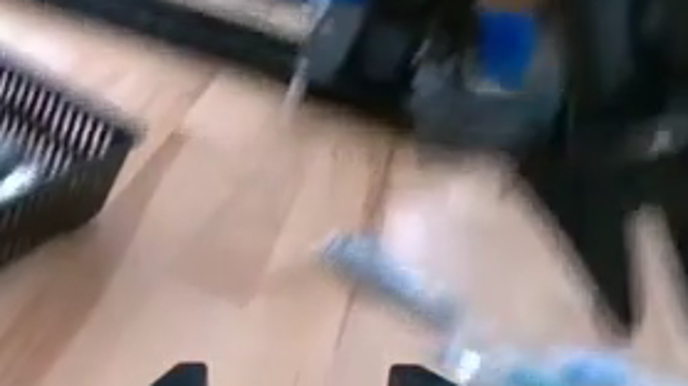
The camera sees the surface at [676, 275] at a depth of 35.6 centimeters.
The camera depth at the surface at [392, 303] is 43.3 centimeters.
Looking through the camera, the surface at [223, 256] is about 42.3 centimeters away.
From the lens, the surface at [622, 379] is about 43.3 centimeters away.
The z-distance from the camera to the surface at [563, 290] is 49.9 centimeters.
In this photo, of the surface at [384, 288] and the surface at [3, 221], the one closer to the camera is the surface at [3, 221].
The distance separating the surface at [563, 290] and the surface at [622, 379] is roughly 7.8 centimeters.
A string stretched from the surface at [3, 221] to the surface at [223, 256] would measure 12.5 centimeters.
